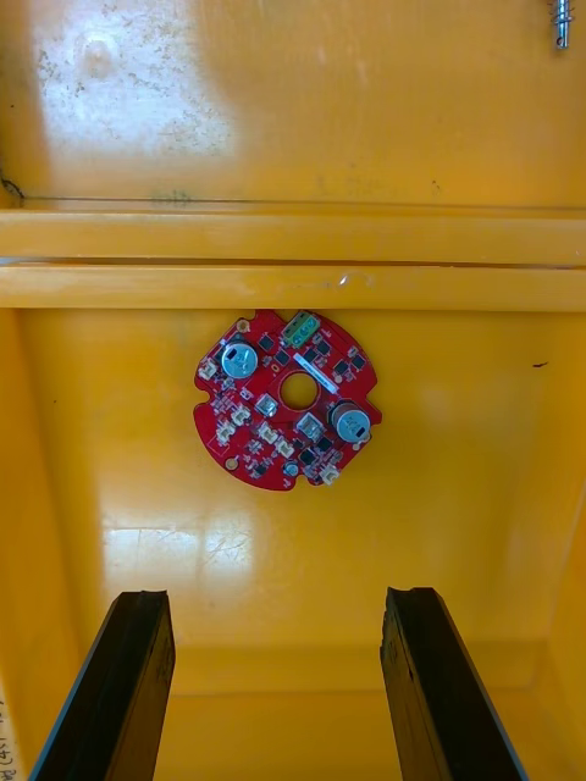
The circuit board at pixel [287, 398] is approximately 9.1 cm in width.
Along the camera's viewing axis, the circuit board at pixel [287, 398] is 24.4 cm out.
